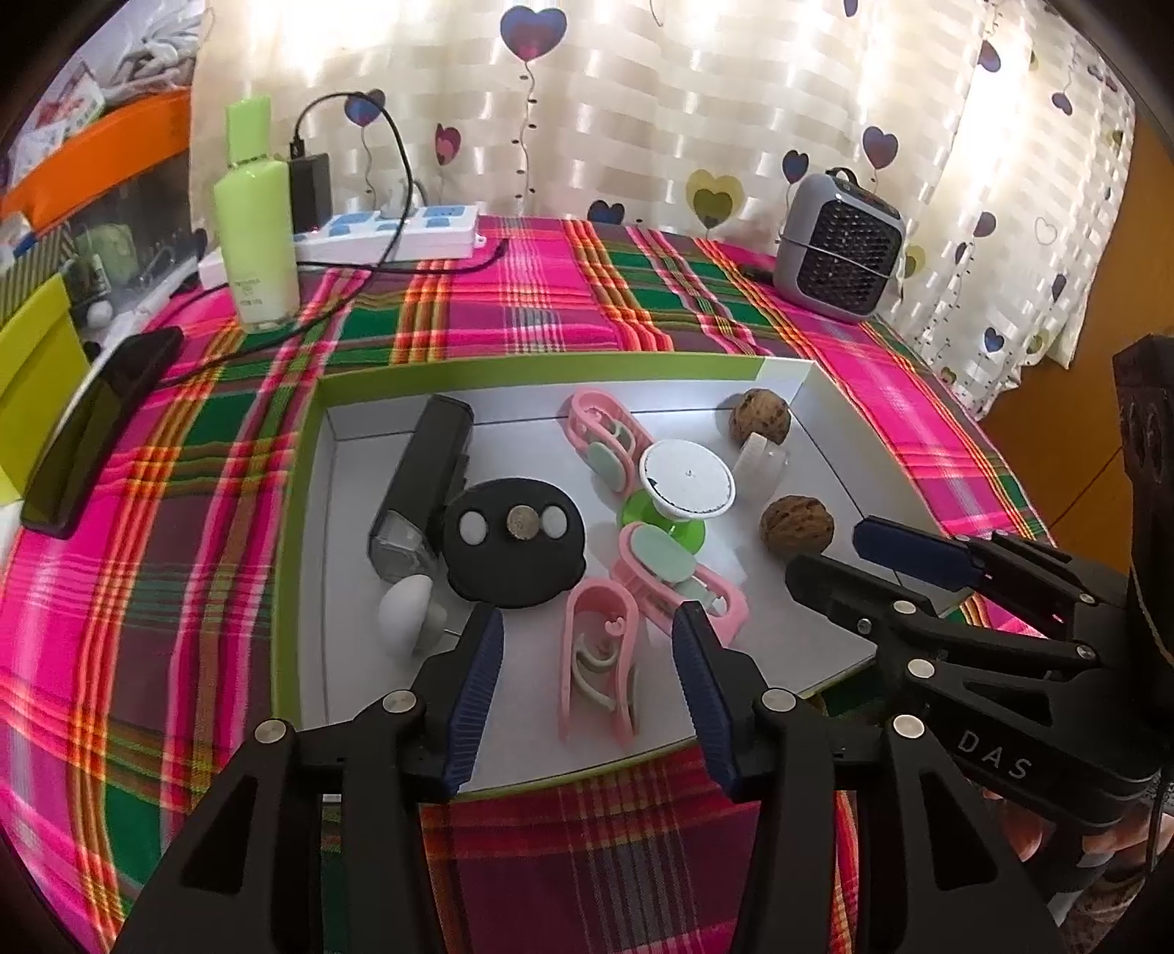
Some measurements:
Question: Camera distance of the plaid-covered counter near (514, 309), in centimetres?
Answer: 24.8 cm

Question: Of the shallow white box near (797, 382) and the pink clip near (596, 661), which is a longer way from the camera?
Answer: the shallow white box

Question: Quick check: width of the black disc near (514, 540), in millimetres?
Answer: 46 mm

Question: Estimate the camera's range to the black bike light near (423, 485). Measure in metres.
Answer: 0.134 m

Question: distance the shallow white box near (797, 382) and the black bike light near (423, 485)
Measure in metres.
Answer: 0.196 m

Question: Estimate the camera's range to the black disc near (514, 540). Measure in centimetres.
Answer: 13.7 cm

